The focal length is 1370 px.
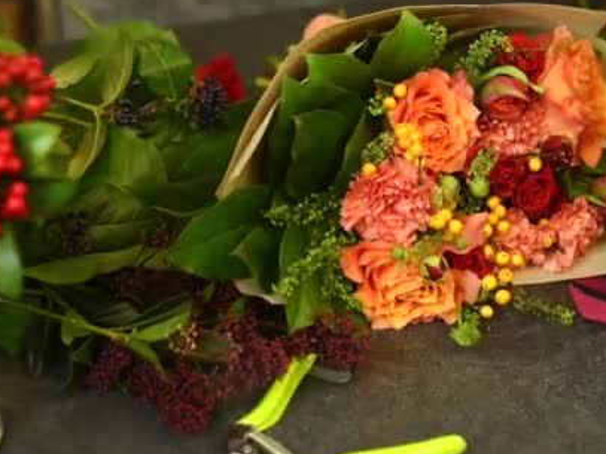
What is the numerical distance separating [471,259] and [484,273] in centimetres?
1

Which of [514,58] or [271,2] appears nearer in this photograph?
[514,58]

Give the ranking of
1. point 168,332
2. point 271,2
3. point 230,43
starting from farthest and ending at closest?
1. point 271,2
2. point 230,43
3. point 168,332

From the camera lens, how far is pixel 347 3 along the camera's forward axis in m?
1.36

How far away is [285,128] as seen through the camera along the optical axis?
2.79ft

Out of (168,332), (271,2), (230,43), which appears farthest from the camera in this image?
(271,2)

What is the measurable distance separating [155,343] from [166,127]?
181 mm

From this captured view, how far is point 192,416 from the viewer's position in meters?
0.79

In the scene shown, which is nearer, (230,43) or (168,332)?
(168,332)

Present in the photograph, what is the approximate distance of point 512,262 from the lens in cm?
91

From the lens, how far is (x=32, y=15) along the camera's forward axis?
1.75 m

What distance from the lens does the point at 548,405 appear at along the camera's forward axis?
0.84 meters

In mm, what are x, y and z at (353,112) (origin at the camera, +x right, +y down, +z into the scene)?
(32, -73, 869)

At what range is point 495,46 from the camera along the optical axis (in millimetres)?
890

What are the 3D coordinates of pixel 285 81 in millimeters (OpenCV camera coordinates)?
(-11, -89, 837)

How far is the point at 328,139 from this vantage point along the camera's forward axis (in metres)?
0.86

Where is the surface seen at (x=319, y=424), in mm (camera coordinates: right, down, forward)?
(10, 118, 815)

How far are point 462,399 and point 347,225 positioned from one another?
129 millimetres

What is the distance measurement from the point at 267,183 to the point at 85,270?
5.1 inches

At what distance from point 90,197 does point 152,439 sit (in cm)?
16

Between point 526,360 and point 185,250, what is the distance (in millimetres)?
231

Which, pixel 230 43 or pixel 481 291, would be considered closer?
pixel 481 291

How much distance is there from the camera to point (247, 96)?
112 centimetres
